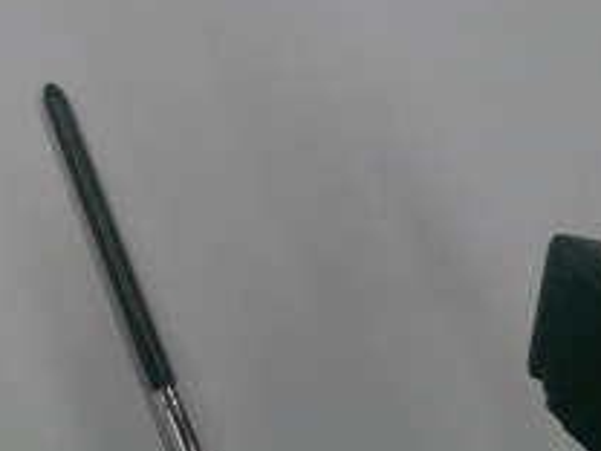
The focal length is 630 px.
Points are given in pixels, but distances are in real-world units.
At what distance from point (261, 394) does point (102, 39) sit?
0.128 m

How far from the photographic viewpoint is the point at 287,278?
200 millimetres

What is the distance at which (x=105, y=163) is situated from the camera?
0.637 ft

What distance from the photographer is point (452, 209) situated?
223 millimetres

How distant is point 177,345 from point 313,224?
0.193ft

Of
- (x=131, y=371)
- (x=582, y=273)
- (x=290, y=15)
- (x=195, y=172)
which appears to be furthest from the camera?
(x=290, y=15)

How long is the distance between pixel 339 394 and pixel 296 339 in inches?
0.81

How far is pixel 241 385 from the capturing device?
0.187 m

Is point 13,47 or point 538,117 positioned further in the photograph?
point 538,117

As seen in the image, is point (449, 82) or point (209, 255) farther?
point (449, 82)

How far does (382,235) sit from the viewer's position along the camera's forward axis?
0.700 ft

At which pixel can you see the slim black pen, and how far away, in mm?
(122, 293), 184 mm

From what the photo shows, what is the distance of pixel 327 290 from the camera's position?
0.203 metres

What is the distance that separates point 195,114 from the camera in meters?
0.207

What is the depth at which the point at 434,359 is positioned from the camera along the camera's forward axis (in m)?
0.206

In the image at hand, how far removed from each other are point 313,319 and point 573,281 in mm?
115

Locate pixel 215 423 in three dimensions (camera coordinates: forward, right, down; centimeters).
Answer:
(18.2, -2.5, 5.8)

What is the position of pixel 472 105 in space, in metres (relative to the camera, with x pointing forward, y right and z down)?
(0.237, 0.060, -0.043)
